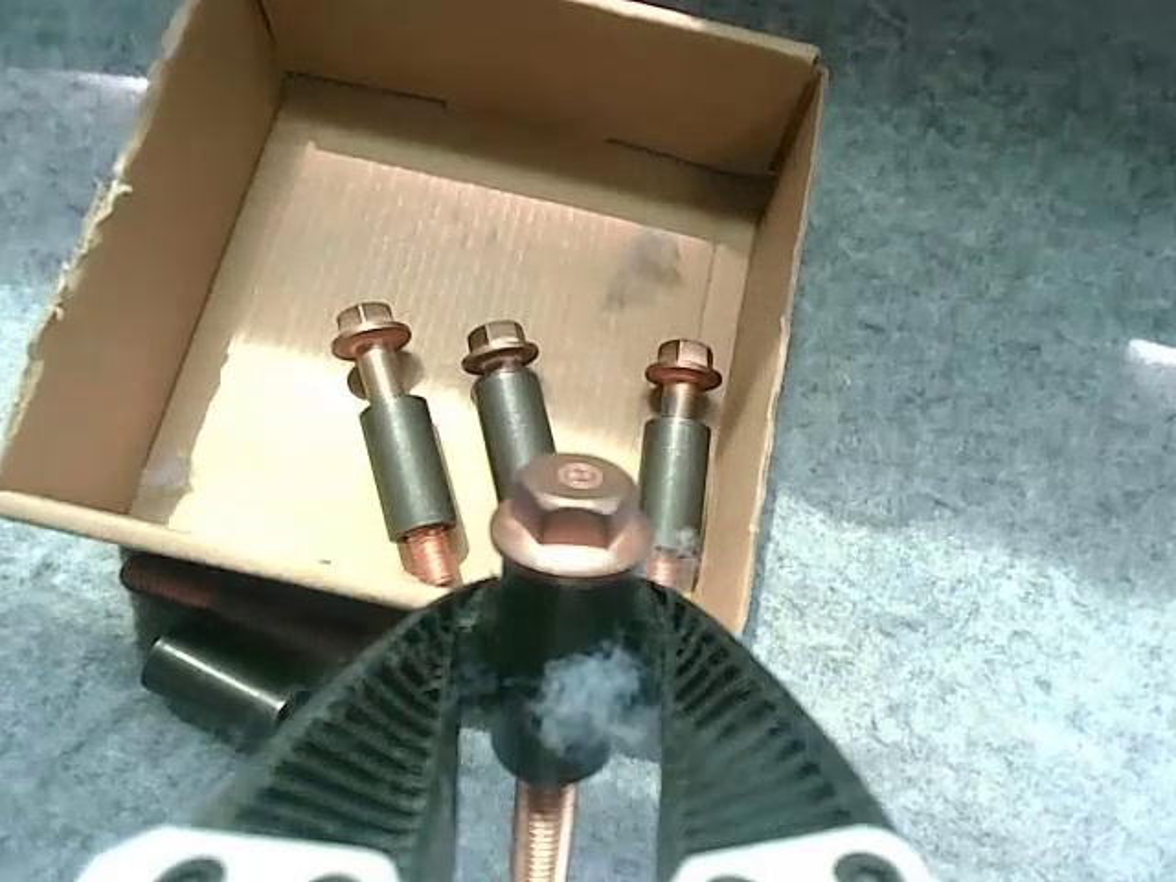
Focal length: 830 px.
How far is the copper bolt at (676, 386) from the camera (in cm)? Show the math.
Real size ≈ 2.1 cm
Edges: (661, 413), (702, 344)
Apparent size = sqrt((702 - 661)^2 + (413 - 344)^2) = 80 px
Depth = focal length * real size / apparent size = 830 * 2.1 / 80 = 21.8 cm
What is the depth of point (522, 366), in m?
0.22
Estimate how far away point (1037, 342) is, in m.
0.25
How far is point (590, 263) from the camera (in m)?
0.24
